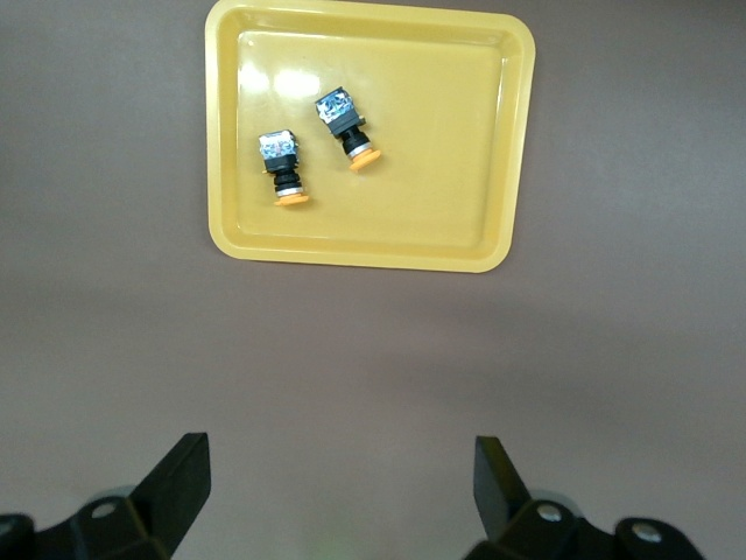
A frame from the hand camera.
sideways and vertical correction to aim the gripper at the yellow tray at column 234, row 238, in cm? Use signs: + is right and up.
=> [-14.4, +6.8]
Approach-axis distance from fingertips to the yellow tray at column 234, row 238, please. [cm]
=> 35.1
